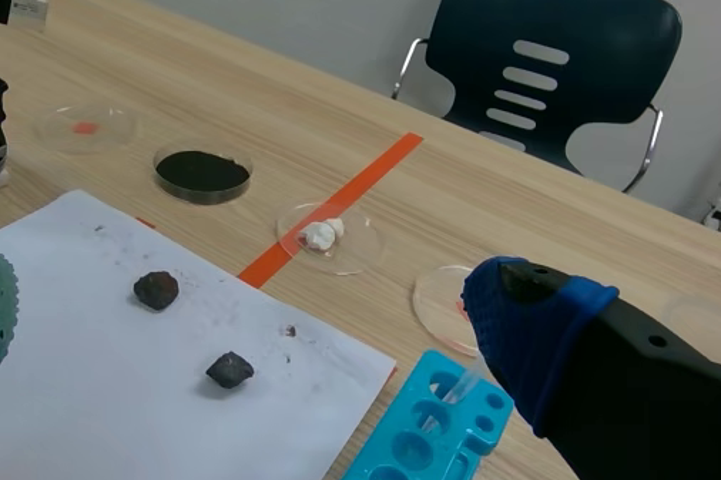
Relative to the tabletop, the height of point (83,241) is 0.0 cm.
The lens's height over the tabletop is 29.4 cm.
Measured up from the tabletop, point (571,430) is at 22.1 cm.
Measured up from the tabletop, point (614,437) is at 22.9 cm.
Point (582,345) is 23.4 cm above the tabletop.
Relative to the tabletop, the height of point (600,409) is 22.9 cm.
